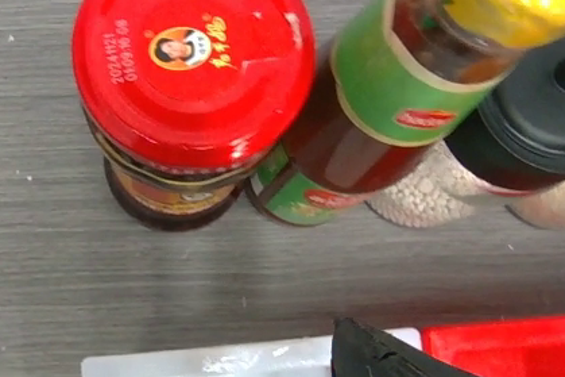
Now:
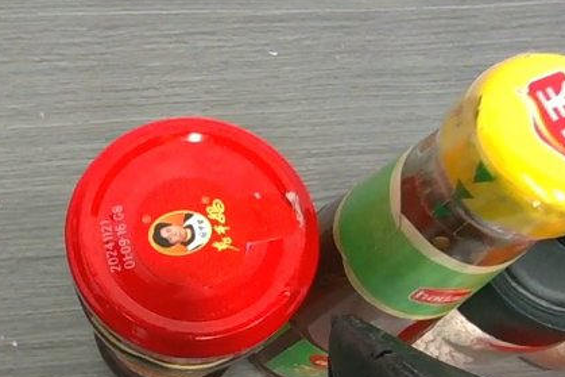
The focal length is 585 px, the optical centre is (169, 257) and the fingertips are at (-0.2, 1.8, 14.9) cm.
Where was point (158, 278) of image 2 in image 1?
[157, 91]
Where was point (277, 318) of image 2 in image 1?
[268, 135]
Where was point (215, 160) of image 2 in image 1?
out of view
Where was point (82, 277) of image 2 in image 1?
[86, 88]
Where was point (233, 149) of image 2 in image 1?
out of view
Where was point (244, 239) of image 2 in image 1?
[242, 58]
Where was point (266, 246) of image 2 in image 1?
[262, 66]
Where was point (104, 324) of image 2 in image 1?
[107, 135]
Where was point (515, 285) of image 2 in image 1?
[506, 124]
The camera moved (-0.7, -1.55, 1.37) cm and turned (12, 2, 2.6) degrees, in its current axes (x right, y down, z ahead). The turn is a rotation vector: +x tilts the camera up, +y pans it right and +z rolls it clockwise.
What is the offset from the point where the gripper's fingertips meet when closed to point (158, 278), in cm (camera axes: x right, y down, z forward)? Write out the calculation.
Match in image 1: (157, 91)
Lens distortion: small
With the camera's turn undone = (157, 91) rotated by (-12, -2, -2.6) degrees = (133, 219)
Shift in y = 219 - 278 = -59 px
Pixels from centre = 219 - 257 = -38 px
Depth = (focal length × move down - pixels from centre × move ahead) / shift = (585 × (-1.55) - (-38) × 1.37) / (-59) = (-906.75 - (-52.06)) / (-59) = -854.69 / (-59) = 14.5 cm
Right of the camera = (x - centre x) × depth / focal length = (158 - 169) × 14.5 / 585 = -0.3 cm
Down from the camera = (y - centre y) × depth / focal length = (278 - 257) × 14.5 / 585 = 0.5 cm
Offset = (right, down, depth) - fingertips = (-0.3, 0.5, 14.5) - (-0.2, 1.8, 14.9) = (-0.1, -1.3, -0.4) cm
Between the fingers? maybe
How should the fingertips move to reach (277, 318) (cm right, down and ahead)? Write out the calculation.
Match in image 1: (268, 135)
Lens distortion: small
With the camera's turn undone = (268, 135) rotated by (-12, -2, -2.6) degrees = (242, 256)
Shift in y = 256 - 318 = -62 px
Pixels from centre = 256 - 257 = -1 px
Depth = (focal length × move down - pixels from centre × move ahead) / shift = (585 × (-1.55) - (-1) × 1.37) / (-62) = (-906.75 - (-1.37)) / (-62) = -905.38 / (-62) = 14.6 cm
Right of the camera = (x - centre x) × depth / focal length = (277 - 169) × 14.6 / 585 = 2.7 cm
Down from the camera = (y - centre y) × depth / focal length = (318 - 257) × 14.6 / 585 = 1.5 cm
Offset = (right, down, depth) - fingertips = (2.7, 1.5, 14.6) - (-0.2, 1.8, 14.9) = (2.9, -0.3, -0.3) cm
Between the fingers? maybe
